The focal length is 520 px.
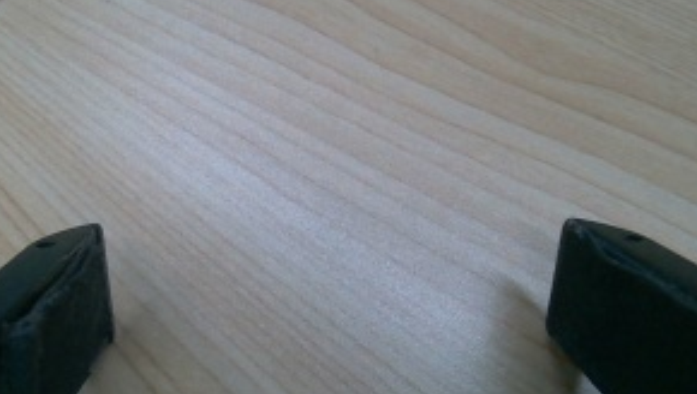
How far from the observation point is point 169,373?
0.303 feet

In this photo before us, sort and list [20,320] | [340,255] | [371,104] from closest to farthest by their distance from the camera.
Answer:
[20,320], [340,255], [371,104]

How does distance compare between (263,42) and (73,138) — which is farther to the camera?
(263,42)

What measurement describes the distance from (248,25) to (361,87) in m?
0.036

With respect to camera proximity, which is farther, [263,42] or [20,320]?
[263,42]

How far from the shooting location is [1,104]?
0.117m

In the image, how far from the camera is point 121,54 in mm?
129

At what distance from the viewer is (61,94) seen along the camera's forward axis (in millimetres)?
121

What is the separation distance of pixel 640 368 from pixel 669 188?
65 millimetres

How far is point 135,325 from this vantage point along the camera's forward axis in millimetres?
96

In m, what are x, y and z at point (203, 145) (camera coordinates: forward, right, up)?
(0.117, -0.034, 0.012)

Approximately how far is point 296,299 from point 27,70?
9.0 centimetres

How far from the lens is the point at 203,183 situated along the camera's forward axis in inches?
4.43

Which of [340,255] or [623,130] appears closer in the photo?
[340,255]

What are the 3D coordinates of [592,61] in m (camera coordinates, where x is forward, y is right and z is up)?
(0.142, 0.061, 0.035)

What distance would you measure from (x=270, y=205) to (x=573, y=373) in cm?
6.7

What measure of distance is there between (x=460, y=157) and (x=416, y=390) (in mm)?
53

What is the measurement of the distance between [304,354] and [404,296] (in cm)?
2.3

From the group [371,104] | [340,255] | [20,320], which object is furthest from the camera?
[371,104]

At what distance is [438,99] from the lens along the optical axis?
5.15 inches

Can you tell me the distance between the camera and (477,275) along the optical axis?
0.109 m

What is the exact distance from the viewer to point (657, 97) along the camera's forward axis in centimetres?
13.8

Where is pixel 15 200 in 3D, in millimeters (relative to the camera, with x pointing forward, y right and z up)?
(105, -72, -1)
